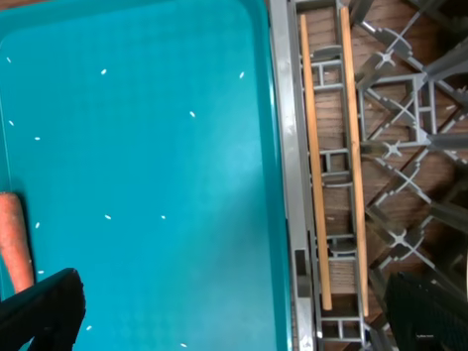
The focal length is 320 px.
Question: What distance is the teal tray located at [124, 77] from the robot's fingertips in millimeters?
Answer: Approx. 266 mm

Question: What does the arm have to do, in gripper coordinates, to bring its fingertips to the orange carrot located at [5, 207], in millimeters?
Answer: 229 mm to the left / 93 mm down / 199 mm forward

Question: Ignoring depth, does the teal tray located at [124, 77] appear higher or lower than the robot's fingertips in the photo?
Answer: Higher

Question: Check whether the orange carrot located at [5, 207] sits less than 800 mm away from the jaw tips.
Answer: Yes

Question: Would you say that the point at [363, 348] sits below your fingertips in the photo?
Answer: Yes

